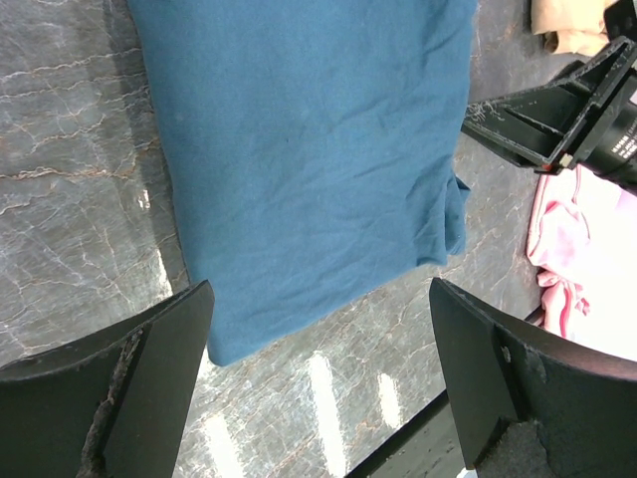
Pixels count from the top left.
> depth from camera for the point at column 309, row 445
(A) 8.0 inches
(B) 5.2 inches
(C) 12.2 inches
(C)
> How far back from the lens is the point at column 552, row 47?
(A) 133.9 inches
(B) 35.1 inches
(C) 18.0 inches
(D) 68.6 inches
(C)
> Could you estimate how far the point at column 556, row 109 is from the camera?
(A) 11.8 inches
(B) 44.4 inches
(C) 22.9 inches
(A)
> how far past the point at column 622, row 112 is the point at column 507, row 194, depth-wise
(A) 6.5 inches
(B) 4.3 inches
(A)
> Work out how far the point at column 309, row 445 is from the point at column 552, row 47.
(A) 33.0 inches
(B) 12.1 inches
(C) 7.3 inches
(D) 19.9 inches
(D)
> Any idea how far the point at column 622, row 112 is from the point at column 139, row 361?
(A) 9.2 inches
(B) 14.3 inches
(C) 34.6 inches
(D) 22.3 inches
(B)
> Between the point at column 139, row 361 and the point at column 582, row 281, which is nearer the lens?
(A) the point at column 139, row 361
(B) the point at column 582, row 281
(A)
